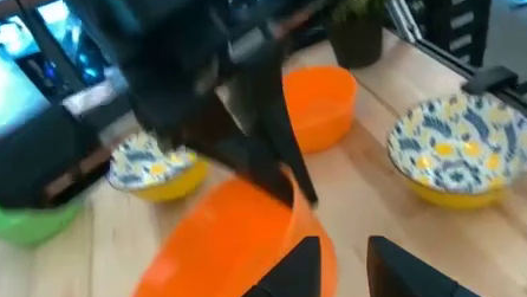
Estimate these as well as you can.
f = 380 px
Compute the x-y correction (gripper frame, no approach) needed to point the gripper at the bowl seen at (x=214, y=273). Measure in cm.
6.8 centimeters left / 7.0 centimeters down
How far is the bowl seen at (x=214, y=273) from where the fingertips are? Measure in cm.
14.1 centimeters
